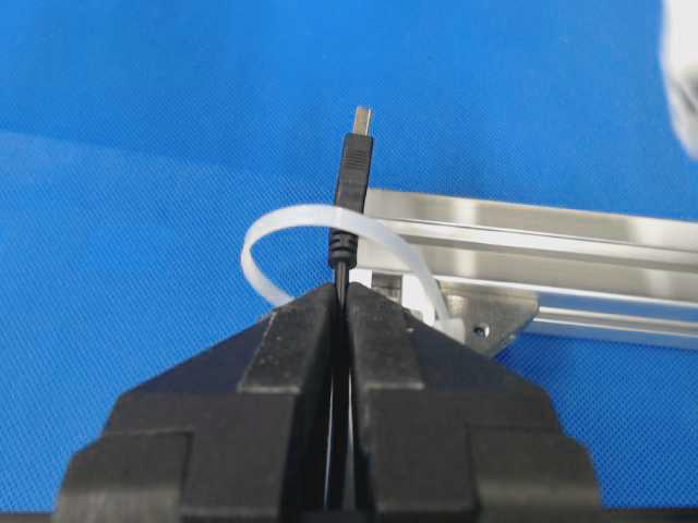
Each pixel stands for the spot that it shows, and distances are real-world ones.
Query: Judging from the image, how far is the spot at (376, 298) from the spot at (612, 110)?
Result: ~0.165 metres
Query: Tell me how far it is between the spot at (388, 55) and the spot at (260, 109).
Result: ~0.055 metres
Query: In this photo, does the spot at (224, 58) lie less than 0.17 metres from the point the shot was taken from? Write 1 for yes and 0 for no.
Result: 0
Query: How big is the depth gap between the spot at (388, 55) and the spot at (376, 298)?
Result: ~0.128 metres
Query: Which is farther out, the spot at (96, 382) or the spot at (402, 172)?
Result: The spot at (402, 172)
